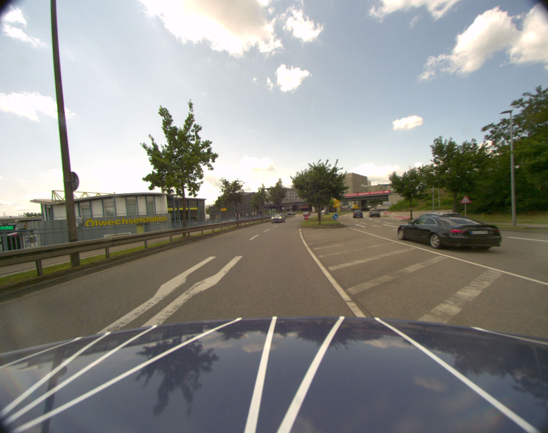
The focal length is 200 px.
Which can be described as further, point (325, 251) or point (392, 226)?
point (392, 226)

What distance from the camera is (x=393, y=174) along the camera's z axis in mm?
31553

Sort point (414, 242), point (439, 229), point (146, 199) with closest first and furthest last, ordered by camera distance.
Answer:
point (439, 229)
point (414, 242)
point (146, 199)

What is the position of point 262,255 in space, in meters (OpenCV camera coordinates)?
(-0.48, 1.61, 8.29)

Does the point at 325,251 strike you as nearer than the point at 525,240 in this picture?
No

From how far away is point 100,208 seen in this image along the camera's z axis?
2477 cm

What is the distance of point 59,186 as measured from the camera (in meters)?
6.01

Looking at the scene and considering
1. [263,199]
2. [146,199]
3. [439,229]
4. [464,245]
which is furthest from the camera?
[263,199]

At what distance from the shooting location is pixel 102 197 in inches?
947

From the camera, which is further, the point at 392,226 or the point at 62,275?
the point at 392,226

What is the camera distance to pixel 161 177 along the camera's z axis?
11986mm

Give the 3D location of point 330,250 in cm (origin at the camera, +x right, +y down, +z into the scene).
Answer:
(251, 151, 886)

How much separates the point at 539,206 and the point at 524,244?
92.9 ft

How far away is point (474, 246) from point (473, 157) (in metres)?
18.0

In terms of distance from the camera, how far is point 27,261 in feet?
15.6

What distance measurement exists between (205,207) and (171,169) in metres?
34.6

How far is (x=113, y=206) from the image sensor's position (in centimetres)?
2539

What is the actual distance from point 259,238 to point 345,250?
6.78m

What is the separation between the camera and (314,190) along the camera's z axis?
2163cm

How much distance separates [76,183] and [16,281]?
3008 millimetres

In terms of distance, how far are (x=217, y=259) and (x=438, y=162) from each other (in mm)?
24644

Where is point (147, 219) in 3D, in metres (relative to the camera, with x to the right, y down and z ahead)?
(-16.96, 0.45, 26.77)

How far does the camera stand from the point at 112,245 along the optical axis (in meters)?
7.17
